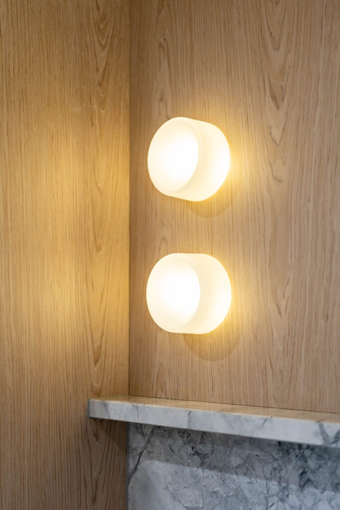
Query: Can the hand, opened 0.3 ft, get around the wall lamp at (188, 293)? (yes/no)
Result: No
